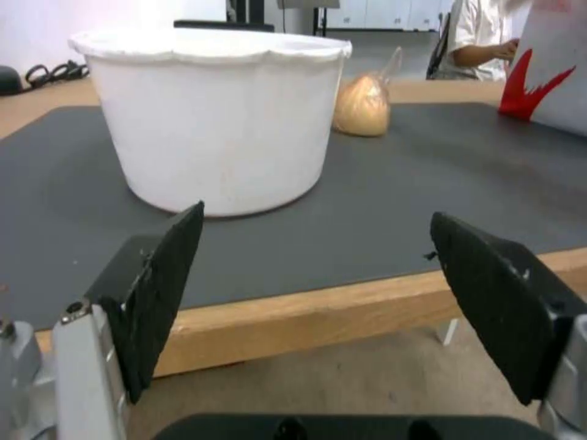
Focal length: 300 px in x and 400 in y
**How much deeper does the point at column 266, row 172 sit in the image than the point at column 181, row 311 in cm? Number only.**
5.8

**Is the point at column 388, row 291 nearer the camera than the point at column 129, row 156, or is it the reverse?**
point at column 388, row 291

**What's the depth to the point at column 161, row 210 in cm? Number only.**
24.1

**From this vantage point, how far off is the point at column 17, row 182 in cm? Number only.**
26.4

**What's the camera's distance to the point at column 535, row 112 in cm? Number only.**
49.6

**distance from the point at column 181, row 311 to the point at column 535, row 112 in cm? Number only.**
60.2

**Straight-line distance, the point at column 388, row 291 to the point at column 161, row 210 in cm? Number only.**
18.1

